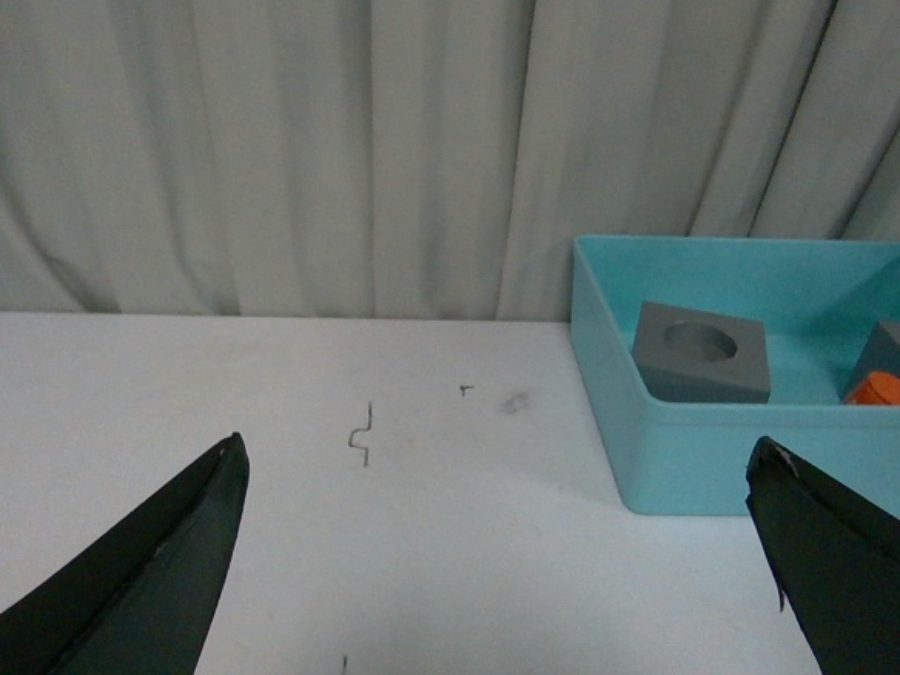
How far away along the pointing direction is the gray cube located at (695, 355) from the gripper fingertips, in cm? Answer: 28.4
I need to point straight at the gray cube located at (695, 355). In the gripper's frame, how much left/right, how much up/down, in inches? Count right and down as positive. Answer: (7.1, 6.8)
